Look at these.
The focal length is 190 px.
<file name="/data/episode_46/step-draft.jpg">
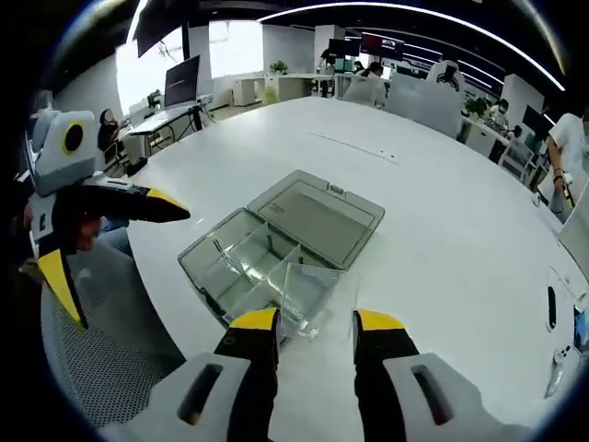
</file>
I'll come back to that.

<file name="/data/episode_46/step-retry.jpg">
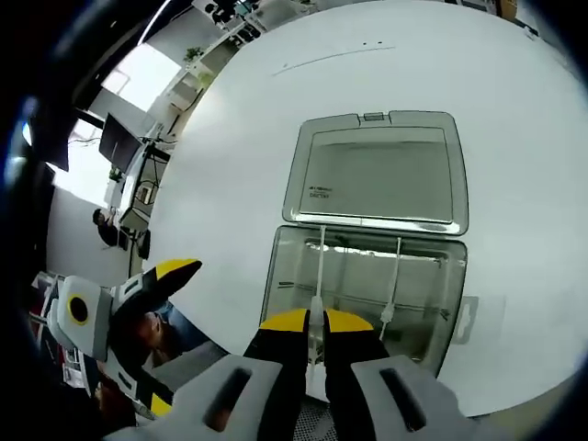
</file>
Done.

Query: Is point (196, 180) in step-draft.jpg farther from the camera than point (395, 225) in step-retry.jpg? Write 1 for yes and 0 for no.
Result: 1
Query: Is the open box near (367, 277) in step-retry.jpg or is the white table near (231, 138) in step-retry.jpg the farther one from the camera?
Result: the white table
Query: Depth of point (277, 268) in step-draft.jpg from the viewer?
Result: 19.0 cm
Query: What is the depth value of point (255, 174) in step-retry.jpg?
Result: 28.6 cm
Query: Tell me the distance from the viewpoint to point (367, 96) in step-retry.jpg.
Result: 22.9 cm
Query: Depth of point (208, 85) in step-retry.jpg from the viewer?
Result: 275.9 cm
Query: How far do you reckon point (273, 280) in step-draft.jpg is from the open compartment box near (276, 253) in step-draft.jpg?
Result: 7.4 cm
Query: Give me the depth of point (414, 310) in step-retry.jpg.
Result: 14.7 cm
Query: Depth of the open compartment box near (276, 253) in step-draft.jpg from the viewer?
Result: 26.2 cm
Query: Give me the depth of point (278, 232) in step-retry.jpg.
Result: 18.0 cm
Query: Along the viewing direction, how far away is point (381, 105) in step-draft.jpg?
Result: 187.8 cm
